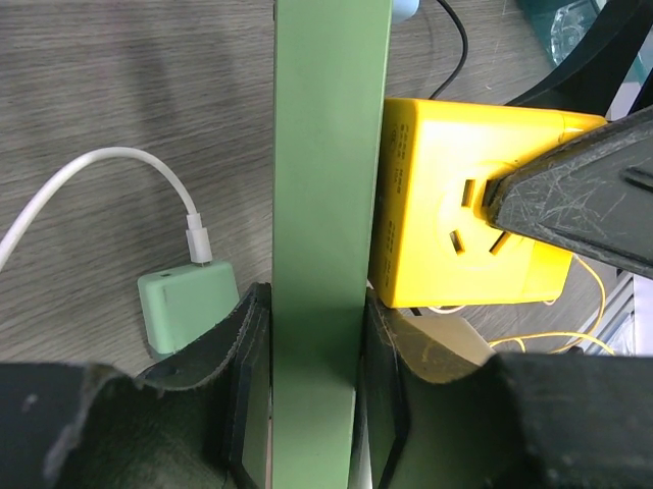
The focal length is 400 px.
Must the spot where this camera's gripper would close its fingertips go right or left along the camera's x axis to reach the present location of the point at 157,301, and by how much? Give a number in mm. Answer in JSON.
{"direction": "left", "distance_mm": 70}

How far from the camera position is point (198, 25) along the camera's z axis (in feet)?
0.635

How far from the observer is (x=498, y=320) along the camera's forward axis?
389 mm

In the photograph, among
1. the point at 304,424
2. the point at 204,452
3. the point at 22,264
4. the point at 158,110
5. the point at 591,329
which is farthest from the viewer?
the point at 591,329

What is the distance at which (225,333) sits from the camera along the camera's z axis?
97 mm

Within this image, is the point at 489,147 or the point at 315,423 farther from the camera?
the point at 315,423

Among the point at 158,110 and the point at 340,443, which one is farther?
the point at 158,110

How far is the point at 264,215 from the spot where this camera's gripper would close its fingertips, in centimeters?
8.9

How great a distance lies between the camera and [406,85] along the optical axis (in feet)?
0.933

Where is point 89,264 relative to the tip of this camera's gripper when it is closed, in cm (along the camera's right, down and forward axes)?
(-10.1, -1.0, 2.5)

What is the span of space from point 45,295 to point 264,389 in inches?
4.50

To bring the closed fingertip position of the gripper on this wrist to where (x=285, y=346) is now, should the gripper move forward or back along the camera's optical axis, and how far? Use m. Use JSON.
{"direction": "back", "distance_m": 0.029}

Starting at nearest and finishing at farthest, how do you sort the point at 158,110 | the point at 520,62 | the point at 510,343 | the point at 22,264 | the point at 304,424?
the point at 304,424 → the point at 22,264 → the point at 158,110 → the point at 520,62 → the point at 510,343

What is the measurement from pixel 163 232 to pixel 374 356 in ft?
0.430

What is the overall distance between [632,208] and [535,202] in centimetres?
2.7

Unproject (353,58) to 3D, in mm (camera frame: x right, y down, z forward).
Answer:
(6, -46, 97)

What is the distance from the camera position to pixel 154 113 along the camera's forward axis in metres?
0.185

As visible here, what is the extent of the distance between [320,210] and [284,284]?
2.4 cm

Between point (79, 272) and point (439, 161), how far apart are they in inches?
6.14

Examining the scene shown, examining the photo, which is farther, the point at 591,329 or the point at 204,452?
the point at 591,329

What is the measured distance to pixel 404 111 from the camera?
10.7cm

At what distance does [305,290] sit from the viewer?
0.115m

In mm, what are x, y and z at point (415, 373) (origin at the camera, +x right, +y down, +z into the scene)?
(15, 21, 67)

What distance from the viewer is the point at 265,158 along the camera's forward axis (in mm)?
222

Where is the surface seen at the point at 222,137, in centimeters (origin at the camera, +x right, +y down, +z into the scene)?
(-5.4, -5.7, 20.6)

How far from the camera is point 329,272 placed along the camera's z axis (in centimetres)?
11.4
